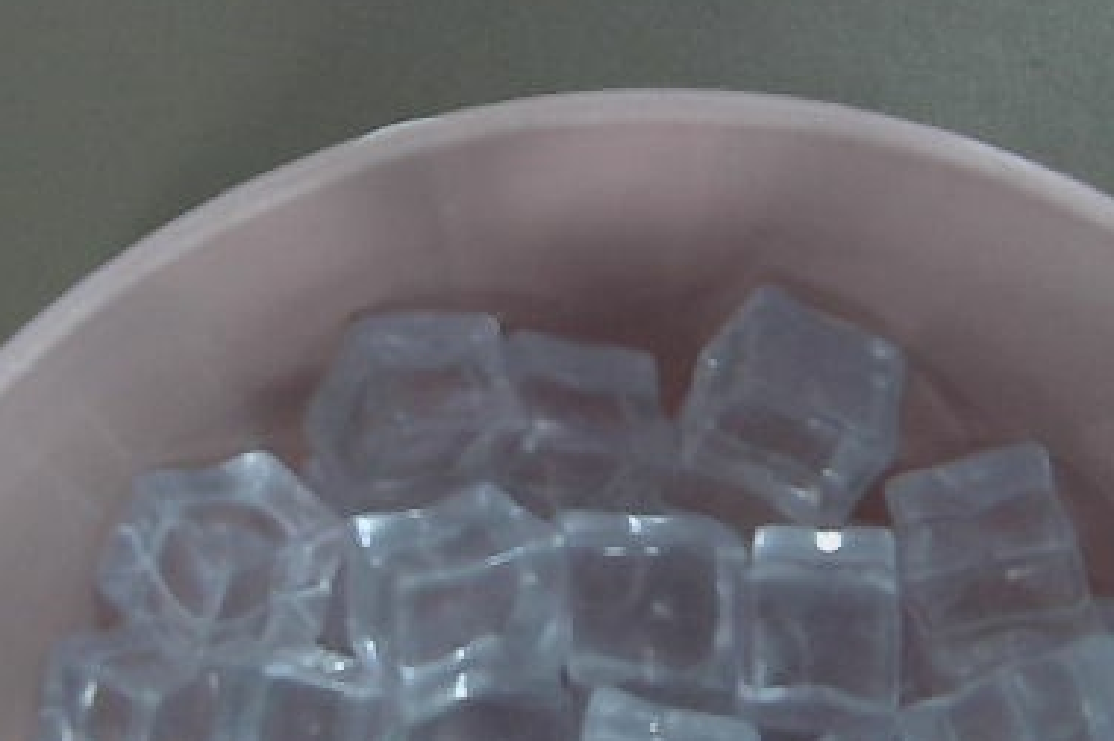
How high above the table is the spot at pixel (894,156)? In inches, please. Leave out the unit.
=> 3.9
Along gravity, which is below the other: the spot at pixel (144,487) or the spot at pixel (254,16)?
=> spot at pixel (254,16)
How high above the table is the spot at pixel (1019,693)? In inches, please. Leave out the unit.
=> 2.8
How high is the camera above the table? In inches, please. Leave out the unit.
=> 9.6
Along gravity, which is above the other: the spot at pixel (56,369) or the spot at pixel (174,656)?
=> spot at pixel (56,369)
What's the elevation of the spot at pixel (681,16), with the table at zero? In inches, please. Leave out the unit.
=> 0.0
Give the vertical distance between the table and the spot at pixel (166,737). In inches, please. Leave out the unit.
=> 2.4
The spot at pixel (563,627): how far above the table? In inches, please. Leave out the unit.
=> 2.3
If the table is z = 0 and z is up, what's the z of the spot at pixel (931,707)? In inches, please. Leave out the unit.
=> 2.6
